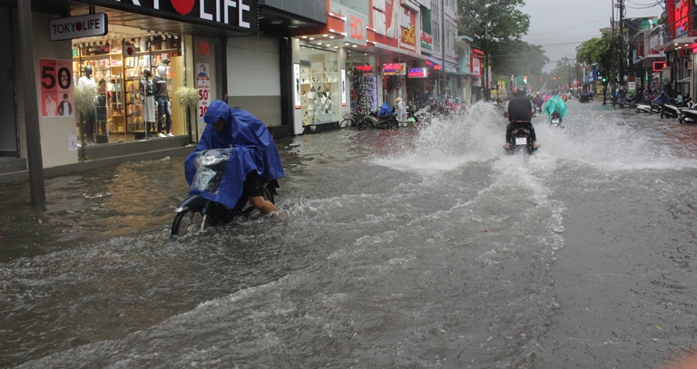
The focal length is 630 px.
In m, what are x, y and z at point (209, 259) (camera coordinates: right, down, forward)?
(-1.30, 0.70, 5.93)

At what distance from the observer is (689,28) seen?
35.0m

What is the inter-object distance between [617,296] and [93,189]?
8394mm

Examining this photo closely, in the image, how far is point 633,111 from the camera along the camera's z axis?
4662 centimetres

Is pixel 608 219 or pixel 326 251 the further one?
pixel 608 219

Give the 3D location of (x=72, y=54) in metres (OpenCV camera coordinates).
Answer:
(-5.60, -2.63, 12.84)

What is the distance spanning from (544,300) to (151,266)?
11.1 ft

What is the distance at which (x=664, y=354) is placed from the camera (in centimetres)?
362

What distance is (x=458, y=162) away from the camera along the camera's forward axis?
43.1 feet

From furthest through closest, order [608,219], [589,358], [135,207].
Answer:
[135,207], [608,219], [589,358]

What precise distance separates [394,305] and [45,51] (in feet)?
34.1

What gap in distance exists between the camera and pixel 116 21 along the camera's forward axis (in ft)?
45.2

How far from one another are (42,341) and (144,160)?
37.1 ft

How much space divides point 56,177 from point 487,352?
34.6ft

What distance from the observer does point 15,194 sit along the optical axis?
9.88 meters

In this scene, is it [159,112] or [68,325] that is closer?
[68,325]

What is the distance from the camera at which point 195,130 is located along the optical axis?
1748cm

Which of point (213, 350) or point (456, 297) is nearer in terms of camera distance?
point (213, 350)

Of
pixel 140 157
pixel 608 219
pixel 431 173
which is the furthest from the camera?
pixel 140 157

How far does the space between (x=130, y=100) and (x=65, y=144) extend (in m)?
3.22

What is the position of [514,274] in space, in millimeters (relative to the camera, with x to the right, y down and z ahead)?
(1358, 737, 5199)

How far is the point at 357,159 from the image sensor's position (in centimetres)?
1474

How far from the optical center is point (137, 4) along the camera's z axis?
12273 mm
